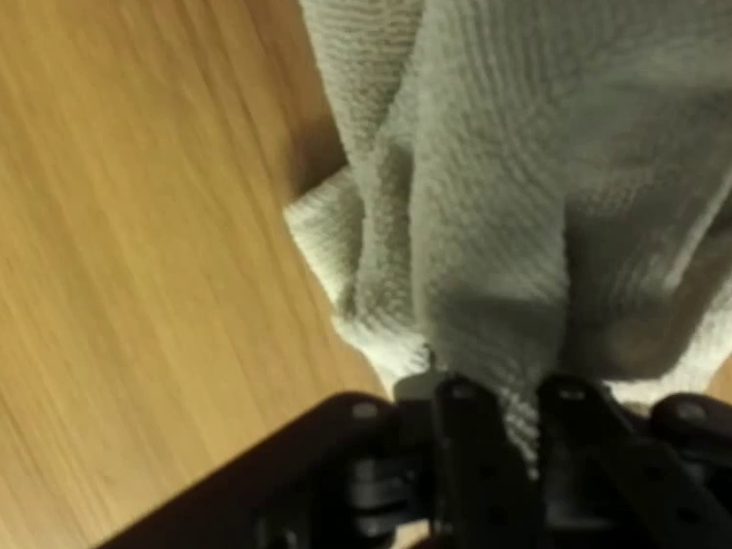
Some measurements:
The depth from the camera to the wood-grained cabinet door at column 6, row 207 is 0.18 metres.
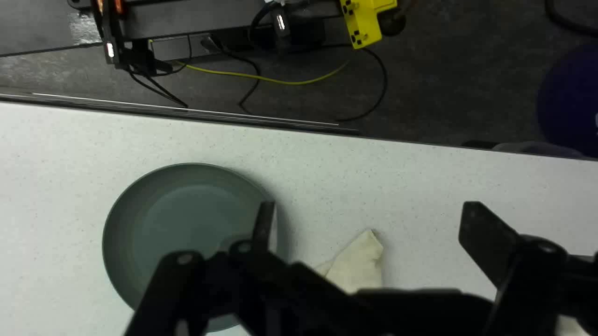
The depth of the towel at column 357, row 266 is 0.48 metres.
